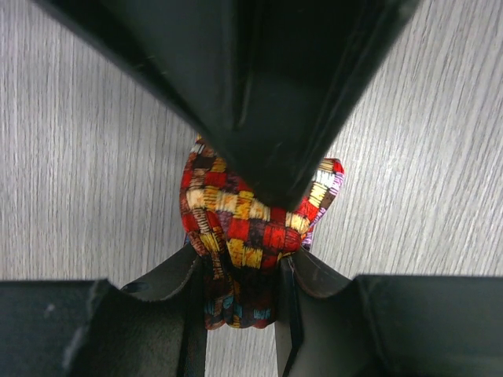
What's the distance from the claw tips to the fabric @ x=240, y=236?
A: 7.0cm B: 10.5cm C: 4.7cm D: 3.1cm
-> C: 4.7cm
